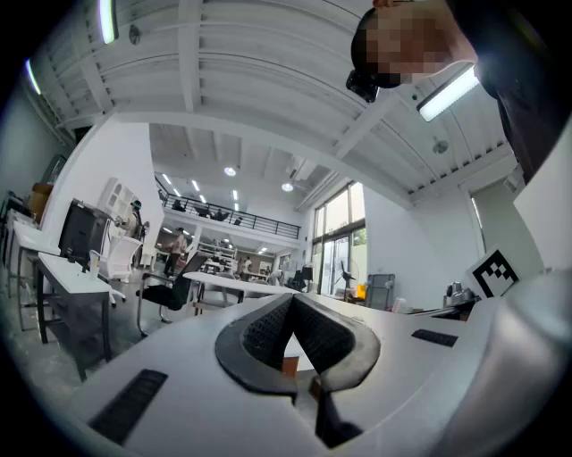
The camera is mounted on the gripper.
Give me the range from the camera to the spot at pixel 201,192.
About 20.0ft.
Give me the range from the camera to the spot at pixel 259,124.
About 4.1ft.
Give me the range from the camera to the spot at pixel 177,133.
About 13.7ft.
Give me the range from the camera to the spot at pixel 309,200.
About 20.9ft.
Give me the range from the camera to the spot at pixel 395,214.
About 7.9ft.
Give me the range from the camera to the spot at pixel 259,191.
About 22.3ft.
